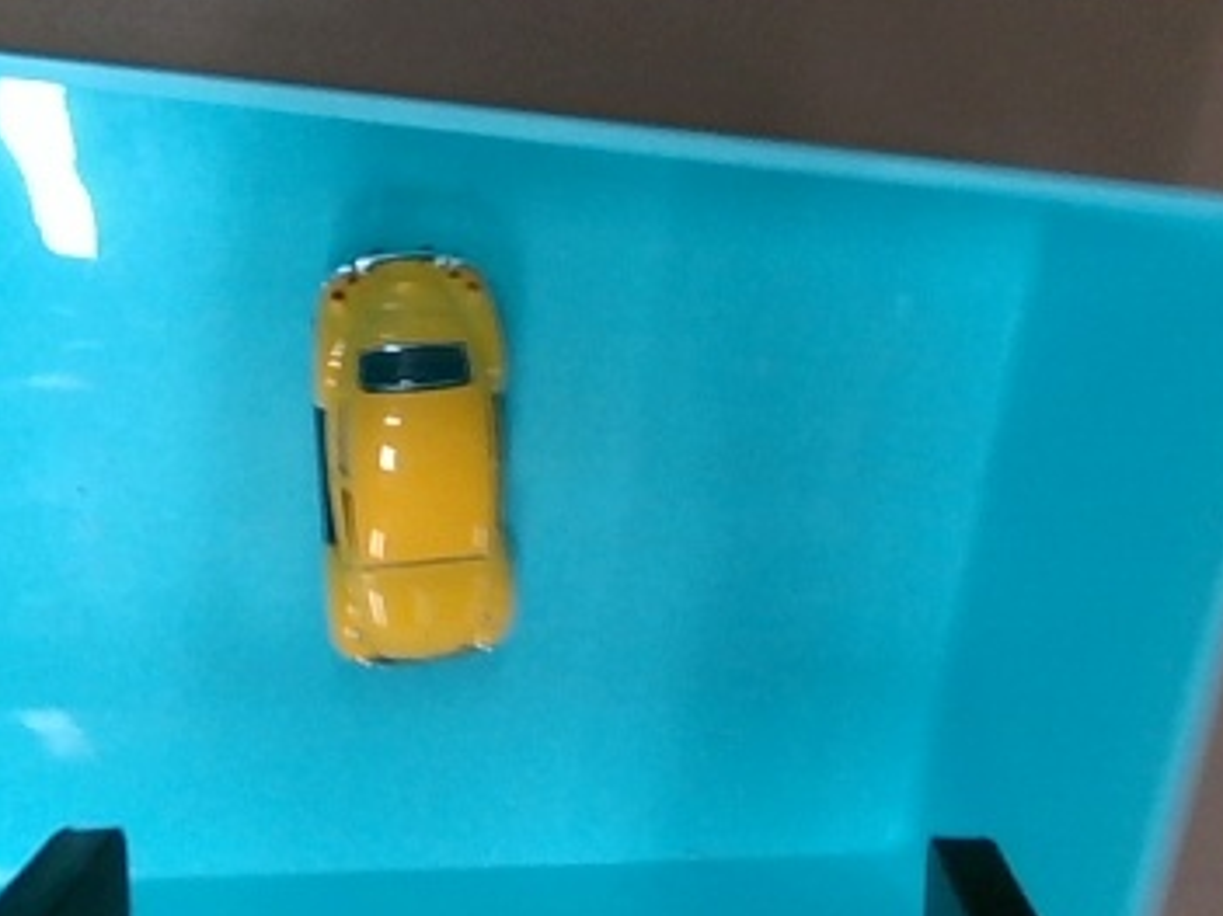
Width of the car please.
Approx. 4.3 centimeters.
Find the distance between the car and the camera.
Approx. 31.5 centimeters.
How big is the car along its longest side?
Approx. 10.0 centimeters.
